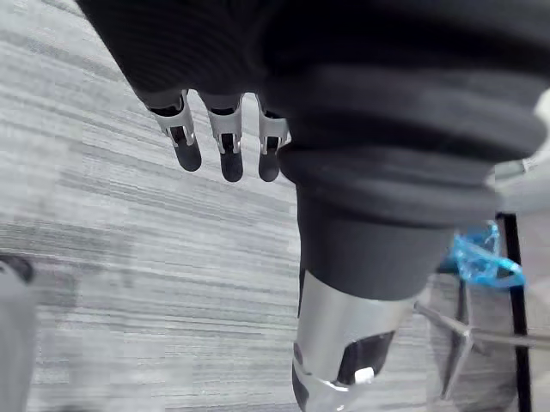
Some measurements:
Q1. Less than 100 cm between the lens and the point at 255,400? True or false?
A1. true

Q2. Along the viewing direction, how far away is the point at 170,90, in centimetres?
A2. Around 9.4 cm.

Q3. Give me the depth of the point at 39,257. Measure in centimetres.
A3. It's about 44.8 cm away.

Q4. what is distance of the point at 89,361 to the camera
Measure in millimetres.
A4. The point at 89,361 sits about 460 mm away.

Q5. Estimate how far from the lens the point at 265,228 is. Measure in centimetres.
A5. I'd estimate 67.0 cm.

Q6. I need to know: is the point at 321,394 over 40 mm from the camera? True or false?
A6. true

